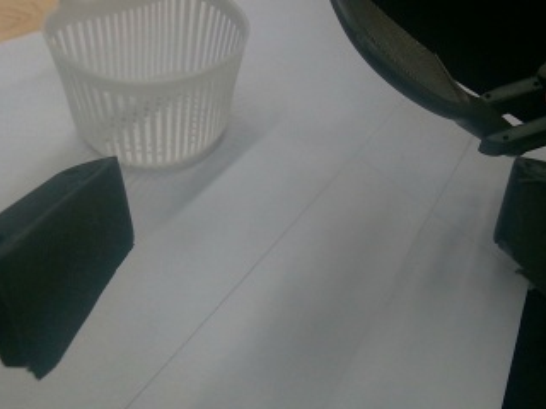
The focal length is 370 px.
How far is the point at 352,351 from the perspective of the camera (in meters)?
0.25

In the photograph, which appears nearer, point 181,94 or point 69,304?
point 69,304

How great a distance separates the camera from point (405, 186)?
358 mm

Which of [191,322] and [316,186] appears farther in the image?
[316,186]

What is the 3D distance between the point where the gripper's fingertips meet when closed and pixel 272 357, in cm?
16.8

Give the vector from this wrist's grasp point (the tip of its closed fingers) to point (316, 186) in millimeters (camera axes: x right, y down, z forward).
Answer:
(29, -11, 222)

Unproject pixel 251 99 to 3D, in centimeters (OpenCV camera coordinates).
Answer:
(-2.1, -10.5, 37.3)

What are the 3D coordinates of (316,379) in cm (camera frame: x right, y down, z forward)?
(2.8, 11.3, 23.8)

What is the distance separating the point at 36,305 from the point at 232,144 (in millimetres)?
281

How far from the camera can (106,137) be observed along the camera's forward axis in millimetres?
265

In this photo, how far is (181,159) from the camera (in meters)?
0.30

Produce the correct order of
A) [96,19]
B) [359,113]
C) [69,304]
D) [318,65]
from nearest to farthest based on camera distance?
[69,304] → [96,19] → [359,113] → [318,65]

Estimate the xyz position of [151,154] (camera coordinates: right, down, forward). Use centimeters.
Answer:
(-8.9, -3.7, 27.5)

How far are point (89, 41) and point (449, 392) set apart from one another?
1.162ft

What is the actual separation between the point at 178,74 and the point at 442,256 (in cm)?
29.7

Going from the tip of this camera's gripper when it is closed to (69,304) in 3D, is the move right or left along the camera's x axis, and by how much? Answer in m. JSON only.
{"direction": "left", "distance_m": 0.047}

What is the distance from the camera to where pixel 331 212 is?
0.32 m

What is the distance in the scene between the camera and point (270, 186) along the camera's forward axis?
317 mm

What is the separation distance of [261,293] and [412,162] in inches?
8.67

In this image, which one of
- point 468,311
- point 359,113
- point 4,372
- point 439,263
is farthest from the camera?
point 359,113

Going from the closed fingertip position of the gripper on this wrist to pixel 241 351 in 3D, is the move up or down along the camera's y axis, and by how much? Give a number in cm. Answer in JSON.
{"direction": "down", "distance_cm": 9.9}

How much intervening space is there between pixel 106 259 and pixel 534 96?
256mm

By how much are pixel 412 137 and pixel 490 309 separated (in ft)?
0.64

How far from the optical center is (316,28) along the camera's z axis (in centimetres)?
48.2

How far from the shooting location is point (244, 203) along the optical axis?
0.30 meters

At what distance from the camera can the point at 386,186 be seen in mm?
352

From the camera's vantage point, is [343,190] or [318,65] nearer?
[343,190]
